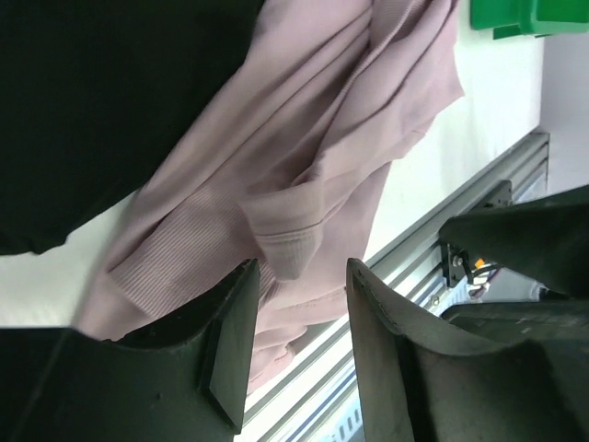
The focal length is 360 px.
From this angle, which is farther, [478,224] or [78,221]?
[478,224]

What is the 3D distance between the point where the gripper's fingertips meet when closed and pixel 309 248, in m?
0.020

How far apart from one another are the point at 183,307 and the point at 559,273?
0.185m

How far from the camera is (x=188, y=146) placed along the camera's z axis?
6.82 inches

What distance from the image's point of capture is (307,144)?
0.682 ft

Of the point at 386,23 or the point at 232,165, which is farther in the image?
the point at 386,23

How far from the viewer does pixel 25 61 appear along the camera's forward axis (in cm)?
11.5

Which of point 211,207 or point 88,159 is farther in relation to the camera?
point 211,207

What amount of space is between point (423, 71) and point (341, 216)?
115 mm

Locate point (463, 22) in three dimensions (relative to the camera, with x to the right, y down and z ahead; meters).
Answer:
(0.168, -0.204, 0.365)

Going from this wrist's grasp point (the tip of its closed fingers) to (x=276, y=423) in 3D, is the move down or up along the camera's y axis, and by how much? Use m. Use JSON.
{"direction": "down", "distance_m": 0.130}

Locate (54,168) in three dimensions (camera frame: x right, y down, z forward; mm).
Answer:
(-89, -19, 129)

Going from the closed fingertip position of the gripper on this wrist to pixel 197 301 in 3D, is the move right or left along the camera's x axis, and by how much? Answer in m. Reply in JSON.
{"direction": "left", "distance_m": 0.028}

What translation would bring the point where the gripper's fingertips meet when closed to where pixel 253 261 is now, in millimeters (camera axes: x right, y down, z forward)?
(-19, -4, -9)

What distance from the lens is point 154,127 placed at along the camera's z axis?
151 millimetres

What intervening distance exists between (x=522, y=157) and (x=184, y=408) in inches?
25.18

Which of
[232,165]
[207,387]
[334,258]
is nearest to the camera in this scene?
[207,387]

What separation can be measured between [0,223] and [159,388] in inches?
4.34

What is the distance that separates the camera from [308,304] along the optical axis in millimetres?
216

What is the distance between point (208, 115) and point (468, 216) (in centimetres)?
13.8

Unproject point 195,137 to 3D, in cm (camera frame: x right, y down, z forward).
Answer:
(-5.0, -4.1, 17.4)

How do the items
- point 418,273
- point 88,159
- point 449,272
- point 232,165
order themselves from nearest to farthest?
point 88,159
point 232,165
point 418,273
point 449,272

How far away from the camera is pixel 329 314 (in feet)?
0.758

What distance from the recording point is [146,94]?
0.465 feet

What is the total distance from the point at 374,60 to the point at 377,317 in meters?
0.184

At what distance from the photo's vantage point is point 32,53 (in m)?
0.115

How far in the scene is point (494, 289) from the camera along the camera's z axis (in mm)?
552
